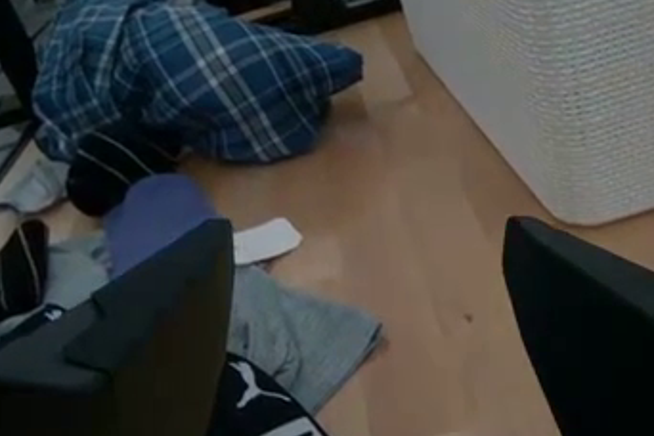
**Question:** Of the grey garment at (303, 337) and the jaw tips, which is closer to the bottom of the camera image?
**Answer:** The grey garment at (303, 337) is closer to the bottom edge than the jaw tips.

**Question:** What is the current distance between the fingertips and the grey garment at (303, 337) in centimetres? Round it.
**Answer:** Around 24 cm, I'd say.

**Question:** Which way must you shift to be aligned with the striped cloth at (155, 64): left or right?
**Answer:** Left!

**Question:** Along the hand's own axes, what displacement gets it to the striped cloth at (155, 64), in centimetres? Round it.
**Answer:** It's 14 cm to the left, 8 cm down and 42 cm forward.

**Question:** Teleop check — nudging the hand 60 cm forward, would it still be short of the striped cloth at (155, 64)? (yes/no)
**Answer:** No.

